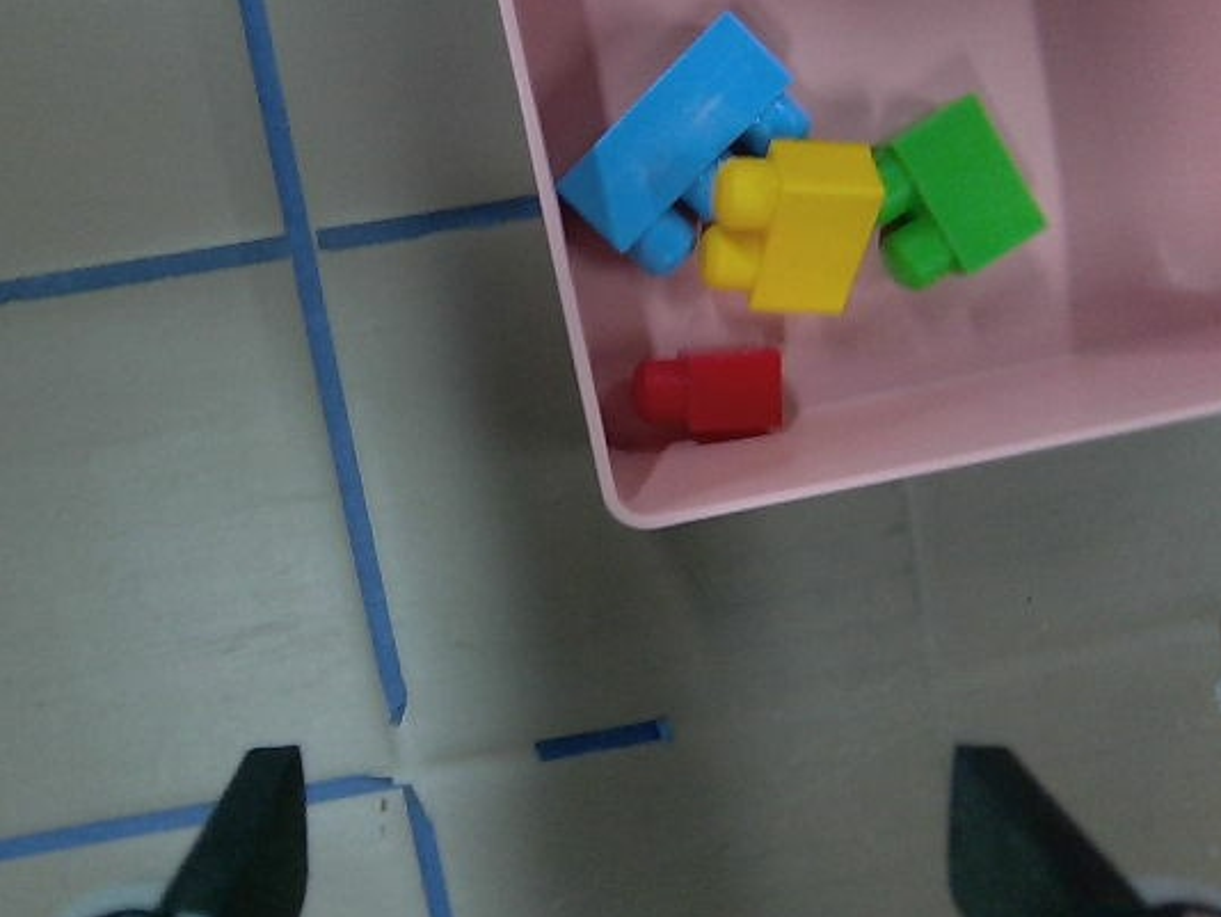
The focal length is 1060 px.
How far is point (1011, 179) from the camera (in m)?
0.416
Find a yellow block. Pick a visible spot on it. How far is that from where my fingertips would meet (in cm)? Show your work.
Where the fingertips would meet: pixel (634, 760), depth: about 16.0 cm
Yellow block: pixel (787, 238), depth: about 40.8 cm
Ahead = object depth - fingertip depth = 40.8 - 16.0 = 24.8 cm
Right of the fingertips: about 7.7 cm
Down from the fingertips: about -11.1 cm
Distance = sqrt(ahead^2 + right^2 + down^2) = sqrt(24.8^2 + 7.7^2 + (-11.1)^2) = 28.2 cm
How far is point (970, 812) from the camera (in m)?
0.138
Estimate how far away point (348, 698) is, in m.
0.464
